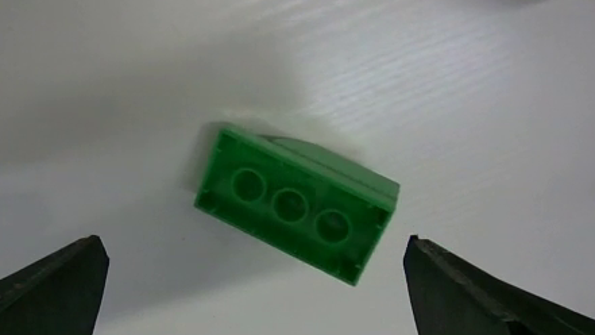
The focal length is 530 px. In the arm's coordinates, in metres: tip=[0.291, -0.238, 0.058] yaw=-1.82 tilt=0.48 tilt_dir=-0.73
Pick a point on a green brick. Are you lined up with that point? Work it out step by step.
Green brick: pixel (289, 192)
Where the gripper would land: (231, 190)
Gap right in the image ≈ 0.018 m
Gap up in the image ≈ 0.001 m
Image right, in the arm's axes = (cos(yaw), sin(yaw)) = (cos(-1.82), sin(-1.82)) = (-0.247, -0.969)
Image up, in the arm's axes = (-sin(yaw), cos(yaw)) = (0.969, -0.247)
Move = gap right × image right + gap up × image up = 0.018 × (-0.247, -0.969) + 0.001 × (0.969, -0.247) = (-0.003, -0.018) m
Goal = tip + move = (0.291, -0.238) + (-0.003, -0.018) = (0.288, -0.256) m
Length of the move = √((-0.003)² + (-0.018)²) = 0.018 m
Lined up (within 0.02 m)? 0.018 < 0.02, so yes
